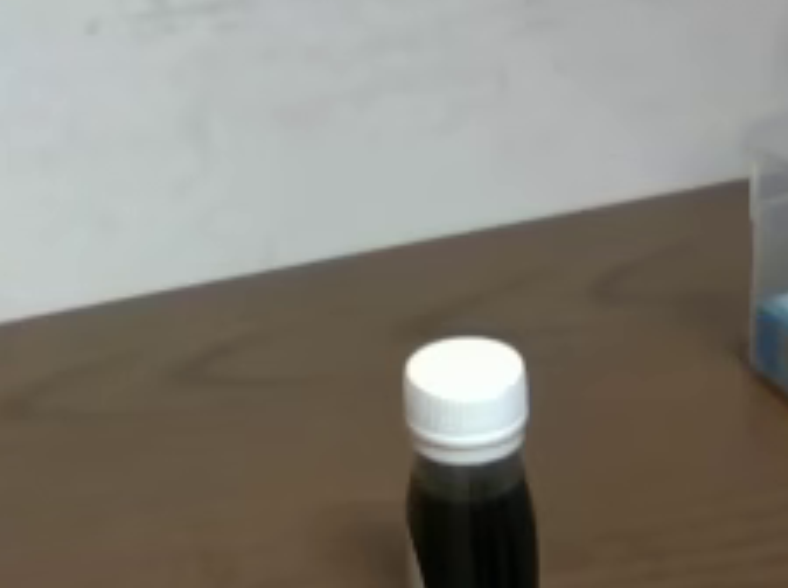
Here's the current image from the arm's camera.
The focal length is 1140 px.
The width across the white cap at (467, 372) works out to 3.0 cm.
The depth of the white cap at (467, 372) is 27.6 cm.
